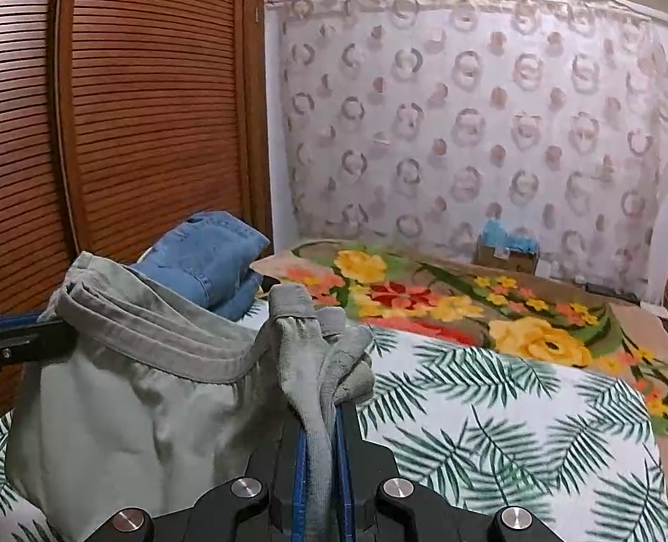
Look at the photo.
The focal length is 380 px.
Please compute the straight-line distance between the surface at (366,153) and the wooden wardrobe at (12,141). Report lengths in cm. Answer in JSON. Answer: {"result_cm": 188.5}
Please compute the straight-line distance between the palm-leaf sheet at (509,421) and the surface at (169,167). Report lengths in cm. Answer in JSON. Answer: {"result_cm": 106.9}
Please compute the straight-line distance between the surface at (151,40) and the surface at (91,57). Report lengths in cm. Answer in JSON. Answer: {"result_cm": 21.0}
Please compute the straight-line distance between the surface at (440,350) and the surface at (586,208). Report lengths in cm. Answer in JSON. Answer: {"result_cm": 191.0}
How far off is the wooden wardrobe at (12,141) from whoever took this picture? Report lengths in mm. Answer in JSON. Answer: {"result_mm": 596}
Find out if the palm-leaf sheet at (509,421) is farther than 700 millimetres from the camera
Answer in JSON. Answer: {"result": false}
